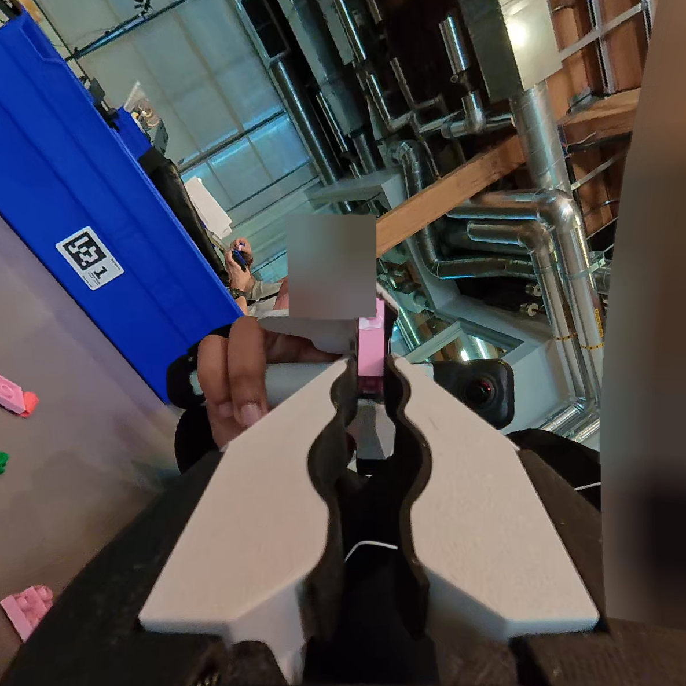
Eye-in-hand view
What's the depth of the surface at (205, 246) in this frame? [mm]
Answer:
1667 mm
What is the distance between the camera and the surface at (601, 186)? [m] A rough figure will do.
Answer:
3.33 m
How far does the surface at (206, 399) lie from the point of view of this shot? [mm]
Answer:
255 mm
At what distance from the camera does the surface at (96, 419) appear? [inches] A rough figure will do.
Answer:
11 in
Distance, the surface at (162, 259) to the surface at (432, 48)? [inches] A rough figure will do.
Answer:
167 in
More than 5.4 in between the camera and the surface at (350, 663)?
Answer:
Yes
